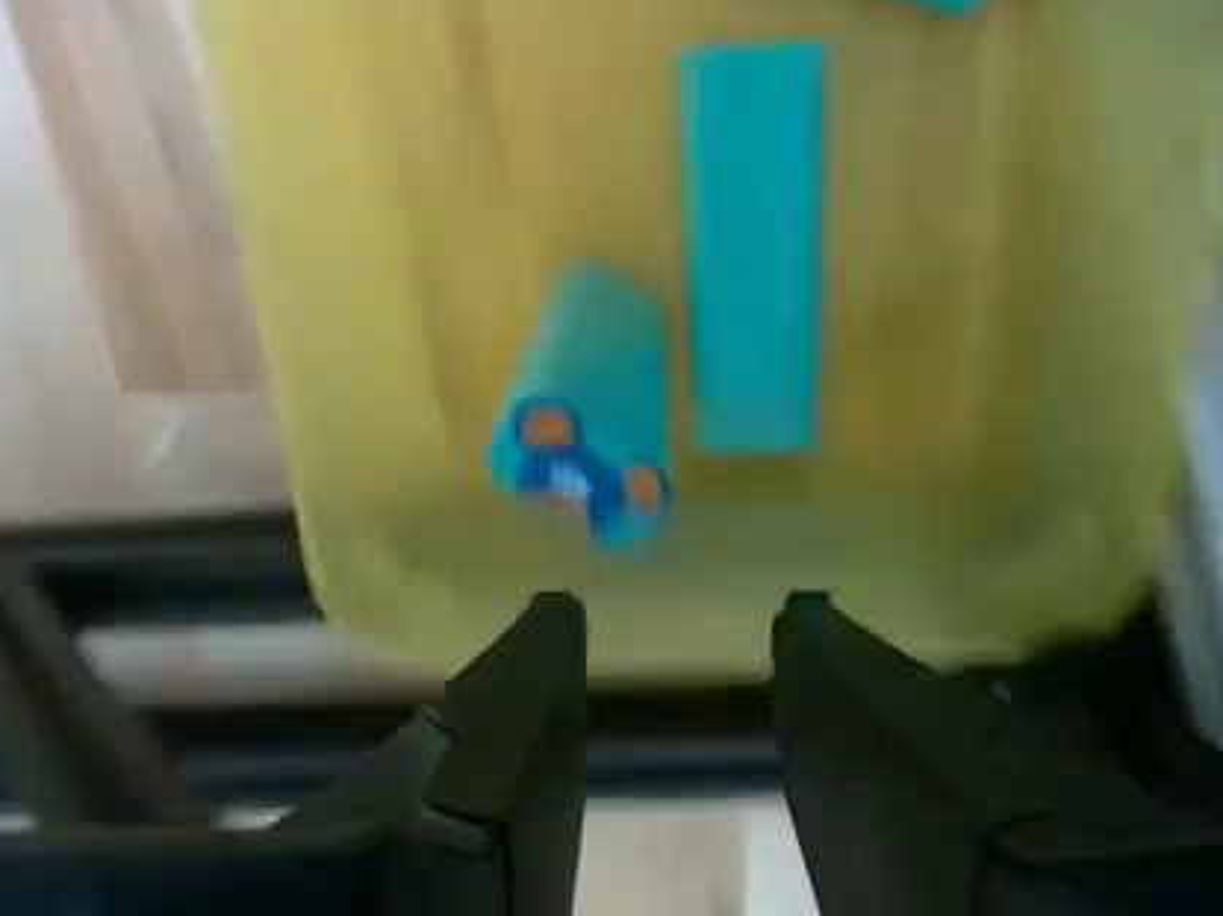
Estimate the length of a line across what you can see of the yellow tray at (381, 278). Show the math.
Real span ≈ 13.5 cm
Edges: (254, 303), (1203, 303)
Span in the image = 1203 - 254 = 949 px
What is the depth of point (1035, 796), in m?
0.061
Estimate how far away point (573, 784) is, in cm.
8.5
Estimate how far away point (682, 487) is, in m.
0.206
